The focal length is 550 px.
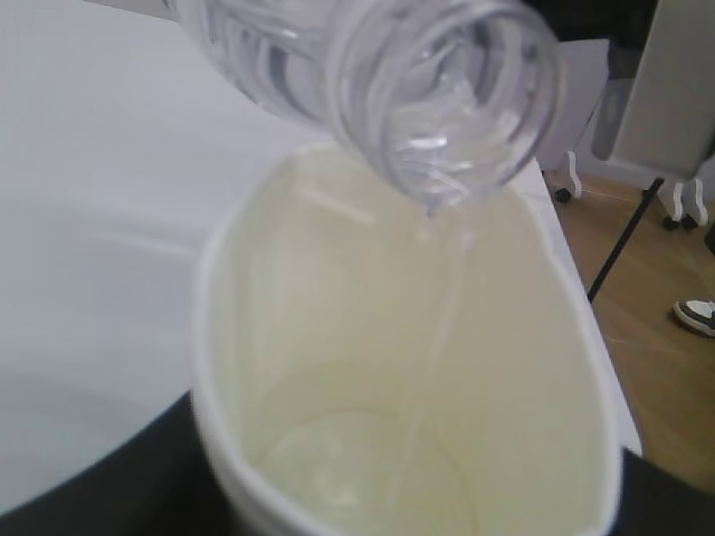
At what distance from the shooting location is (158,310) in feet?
0.78

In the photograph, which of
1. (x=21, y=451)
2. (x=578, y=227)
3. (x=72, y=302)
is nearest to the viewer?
(x=21, y=451)

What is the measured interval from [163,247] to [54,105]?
6.16 inches

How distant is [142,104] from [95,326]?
206 mm

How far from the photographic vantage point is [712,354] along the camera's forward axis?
1450 millimetres

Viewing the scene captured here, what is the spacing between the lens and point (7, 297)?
0.746 feet

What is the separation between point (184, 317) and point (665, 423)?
129.7cm

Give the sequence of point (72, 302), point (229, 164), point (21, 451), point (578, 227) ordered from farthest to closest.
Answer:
point (578, 227)
point (229, 164)
point (72, 302)
point (21, 451)

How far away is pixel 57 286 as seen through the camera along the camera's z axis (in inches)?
9.37

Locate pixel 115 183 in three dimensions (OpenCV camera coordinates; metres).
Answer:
(-0.132, -0.036, 0.303)

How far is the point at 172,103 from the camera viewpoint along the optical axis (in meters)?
0.39

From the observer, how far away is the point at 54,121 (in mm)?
338

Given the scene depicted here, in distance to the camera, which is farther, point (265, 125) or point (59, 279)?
point (265, 125)

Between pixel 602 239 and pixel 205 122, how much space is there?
5.616 feet

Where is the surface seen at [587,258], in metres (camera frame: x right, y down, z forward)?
(0.712, 0.027, 1.716)

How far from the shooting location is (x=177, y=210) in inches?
11.66

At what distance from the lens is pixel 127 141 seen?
340 mm

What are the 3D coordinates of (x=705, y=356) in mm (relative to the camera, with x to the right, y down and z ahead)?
(900, 277, 1436)

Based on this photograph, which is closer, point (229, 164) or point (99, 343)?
point (99, 343)

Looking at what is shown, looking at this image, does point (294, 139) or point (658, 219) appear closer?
point (294, 139)

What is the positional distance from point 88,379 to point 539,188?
0.32 meters

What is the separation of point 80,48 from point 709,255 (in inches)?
79.21

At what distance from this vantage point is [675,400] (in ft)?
4.24
